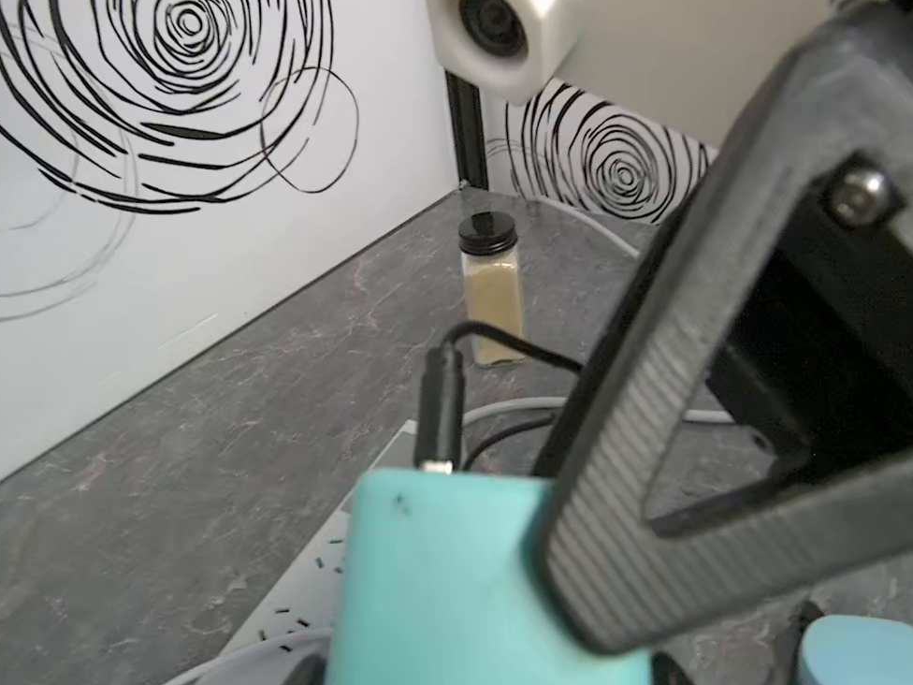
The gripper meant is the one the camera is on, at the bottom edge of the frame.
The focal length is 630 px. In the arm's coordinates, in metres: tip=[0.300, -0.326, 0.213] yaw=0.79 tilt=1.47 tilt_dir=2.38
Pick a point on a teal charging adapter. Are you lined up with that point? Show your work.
Teal charging adapter: pixel (466, 596)
Where the gripper would land if lowered vertically: (483, 666)
Offset right in the picture ≈ 0.001 m
Offset up in the picture ≈ -0.006 m (as if seen from straight overhead; perspective puts the point's pixel above the landing spot)
Picture right, in the arm's axes = (cos(yaw), sin(yaw)) = (cos(0.79), sin(0.79)) = (0.704, 0.710)
Picture up, in the arm's axes = (-sin(yaw), cos(yaw)) = (-0.710, 0.704)
Move = offset right * picture right + offset up * picture up = 0.001 * (0.704, 0.710) + (-0.006) * (-0.710, 0.704) = (0.005, -0.004) m
Goal = tip + move = (0.300, -0.326) + (0.005, -0.004) = (0.305, -0.330) m
Length of the move = sqrt(0.005^2 + (-0.004)^2) = 0.006 m
Lined up (within 0.02 m)? 0.006 < 0.02, so yes
